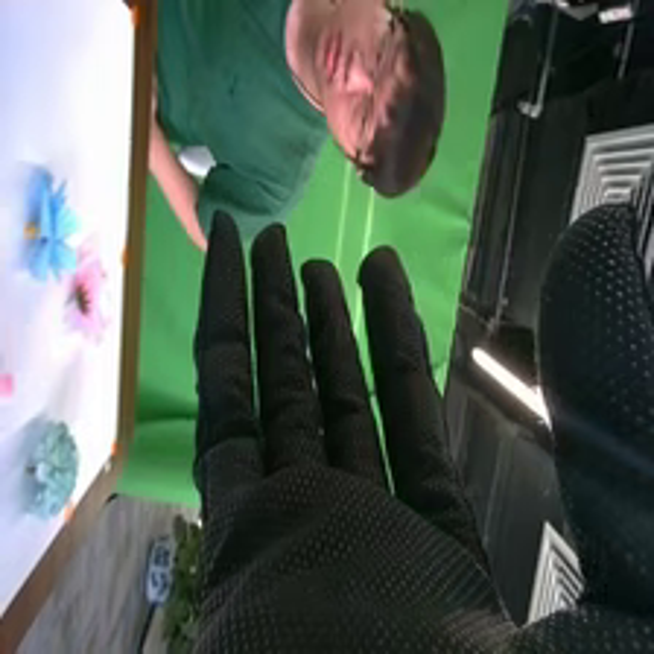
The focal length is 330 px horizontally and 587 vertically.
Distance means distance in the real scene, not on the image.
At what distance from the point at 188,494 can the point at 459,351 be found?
96.58 inches

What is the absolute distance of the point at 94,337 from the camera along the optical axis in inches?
12.16

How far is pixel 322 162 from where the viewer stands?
141.0cm

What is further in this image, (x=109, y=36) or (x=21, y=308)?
(x=109, y=36)

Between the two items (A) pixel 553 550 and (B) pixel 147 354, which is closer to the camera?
(B) pixel 147 354

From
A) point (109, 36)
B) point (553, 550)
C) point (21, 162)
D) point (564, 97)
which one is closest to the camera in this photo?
point (21, 162)

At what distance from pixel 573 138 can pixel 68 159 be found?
9.141 feet

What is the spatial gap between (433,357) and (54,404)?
1483 mm

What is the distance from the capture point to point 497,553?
8.344 ft

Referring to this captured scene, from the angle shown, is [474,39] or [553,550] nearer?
[474,39]

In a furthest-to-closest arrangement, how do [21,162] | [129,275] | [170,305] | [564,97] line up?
1. [564,97]
2. [170,305]
3. [129,275]
4. [21,162]

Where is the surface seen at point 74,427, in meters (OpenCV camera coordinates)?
(-0.253, 0.057, 0.323)

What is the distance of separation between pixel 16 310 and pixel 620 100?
2831 millimetres

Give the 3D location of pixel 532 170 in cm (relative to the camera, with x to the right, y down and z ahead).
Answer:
(156.4, -67.0, 252.7)

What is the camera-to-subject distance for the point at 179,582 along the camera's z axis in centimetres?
274.1

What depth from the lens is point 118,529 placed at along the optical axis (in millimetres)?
2182

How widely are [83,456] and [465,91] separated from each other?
1548 mm

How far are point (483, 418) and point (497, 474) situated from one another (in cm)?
27.8

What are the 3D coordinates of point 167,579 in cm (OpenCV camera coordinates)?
(-143.4, 126.6, 289.4)

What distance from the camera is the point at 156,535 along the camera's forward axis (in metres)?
2.945

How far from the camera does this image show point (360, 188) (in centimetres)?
144.8

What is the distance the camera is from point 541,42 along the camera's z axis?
7.791 feet

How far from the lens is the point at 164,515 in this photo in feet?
10.176
